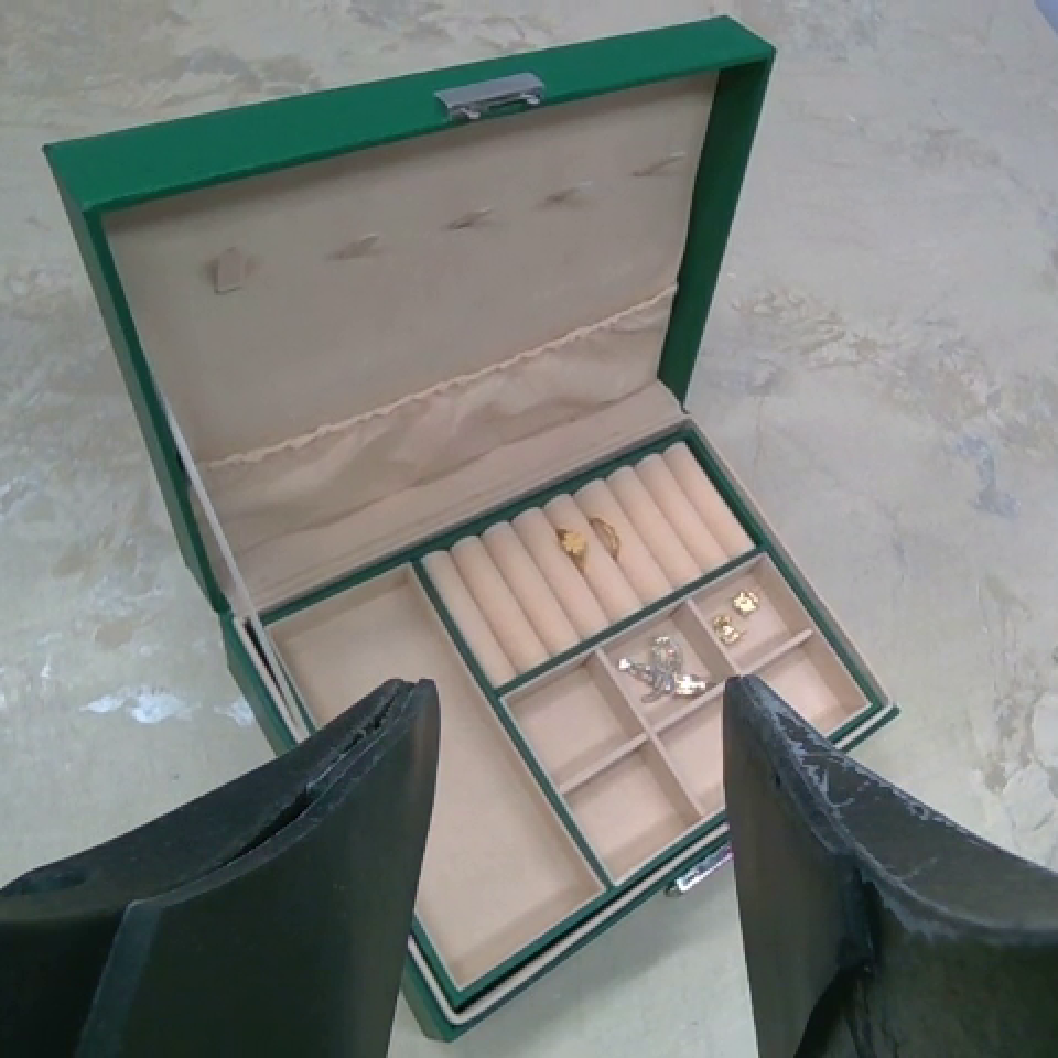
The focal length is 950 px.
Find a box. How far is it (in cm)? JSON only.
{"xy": [408, 254], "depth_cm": 30.7}
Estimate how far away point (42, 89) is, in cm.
49.4
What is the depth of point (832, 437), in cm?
55.1
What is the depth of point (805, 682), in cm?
42.3
